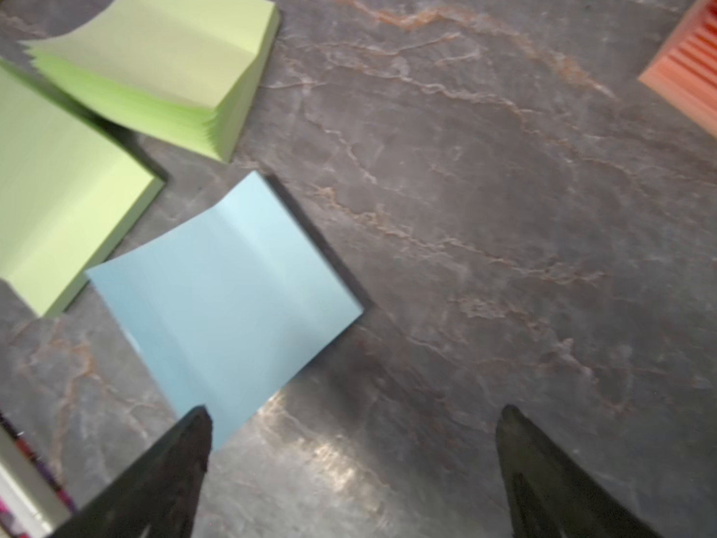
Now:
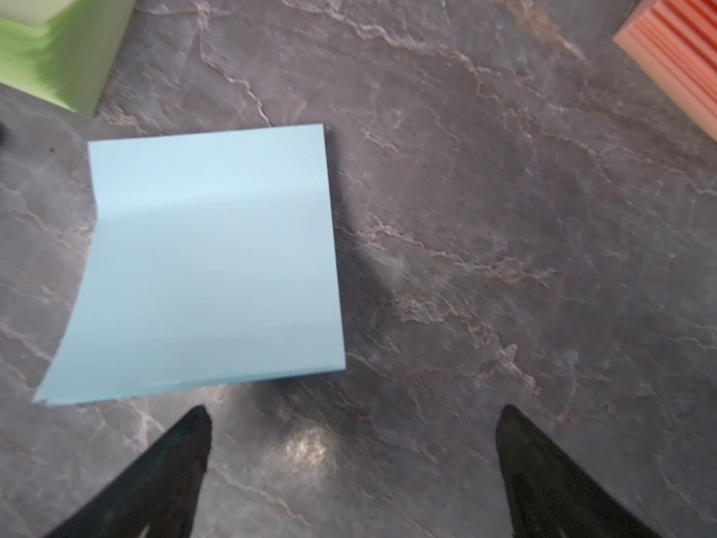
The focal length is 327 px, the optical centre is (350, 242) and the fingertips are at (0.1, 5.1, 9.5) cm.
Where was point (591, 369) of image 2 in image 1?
[645, 362]
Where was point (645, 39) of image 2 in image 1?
[666, 78]
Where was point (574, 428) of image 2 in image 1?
[634, 417]
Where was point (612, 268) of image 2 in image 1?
[656, 270]
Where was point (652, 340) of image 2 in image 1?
[704, 336]
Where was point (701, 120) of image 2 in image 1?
out of view
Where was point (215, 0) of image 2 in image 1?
[315, 75]
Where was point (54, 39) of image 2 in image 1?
[219, 112]
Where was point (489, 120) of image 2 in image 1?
[534, 150]
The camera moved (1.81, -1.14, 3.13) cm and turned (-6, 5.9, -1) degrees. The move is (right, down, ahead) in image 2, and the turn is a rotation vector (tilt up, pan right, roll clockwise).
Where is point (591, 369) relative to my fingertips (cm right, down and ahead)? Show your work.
Match in image 1: (645, 362)
Lens distortion: small
Without the rotation = (645, 362) rotated by (6, -5.9, 1) degrees = (580, 321)
Parallax in y = 321 − 369 = -48 px
Pixels from centre = 321 − 242 = 79 px
Depth = (focal length × move down − pixels from centre × move ahead) / parallax = (327 × (-1.14) − 79 × 3.13) / (-48) = (-372.78 − 247.27) / (-48) = -620.05 / (-48) = 12.9 cm
Right of the camera ≈ 9.5 cm
Down from the camera ≈ 4.7 cm
From the fingertips = (right, down, depth) − fingertips = (9.5, 4.7, 12.9) − (0.1, 5.1, 9.5) = (9.4, -0.4, 3.4) cm
Would the fingertips close on that exact spot? no
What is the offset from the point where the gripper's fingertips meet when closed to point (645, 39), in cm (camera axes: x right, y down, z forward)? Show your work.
Match in image 1: (666, 78)
Lens distortion: small
Without the rotation = (666, 78) rotated by (6, -5.9, 1) degrees = (625, 55)
Parallax in x = 625 − 645 = -20 px
Pixels from centre = 625 − 350 = 275 px
Depth = (focal length × move right − pixels from centre × move ahead) / parallax = (327 × 1.81 − 275 × 3.13) / (-20) = (591.87 − 860.75) / (-20) = -268.88 / (-20) = 13.4 cm
Right of the camera ≈ 12.2 cm
Down from the camera ≈ -7.8 cm
From the fingertips = (right, down, depth) − fingertips = (12.2, -7.8, 13.4) − (0.1, 5.1, 9.5) = (12.1, -12.9, 3.9) cm
Would the fingertips close on that exact spot? no
